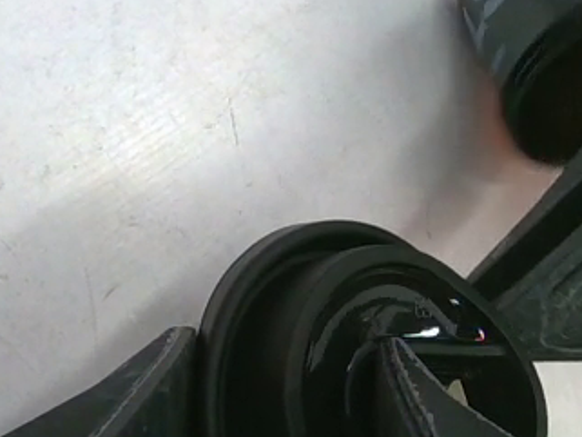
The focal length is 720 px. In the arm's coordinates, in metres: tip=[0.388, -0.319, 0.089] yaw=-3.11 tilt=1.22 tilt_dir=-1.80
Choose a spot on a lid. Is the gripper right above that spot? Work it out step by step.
Lid: pixel (310, 271)
Spot straight below the gripper: (282, 351)
Error right in the picture: about 0.004 m
Error up in the picture: about 0.017 m
Picture right, in the arm's axes = (cos(yaw), sin(yaw)) = (cos(-3.11), sin(-3.11)) = (-1.000, -0.032)
Picture up, in the arm's axes = (-sin(yaw), cos(yaw)) = (0.032, -1.000)
Move = error right * picture right + error up * picture up = 0.004 * (-1.000, -0.032) + 0.017 * (0.032, -1.000) = (-0.003, -0.017) m
Target = tip + move = (0.388, -0.319) + (-0.003, -0.017) = (0.385, -0.336) m
Distance to move = sqrt((-0.003)^2 + (-0.017)^2) = 0.017 m
Lined up (within 0.02 m)? 0.017 < 0.02, so yes
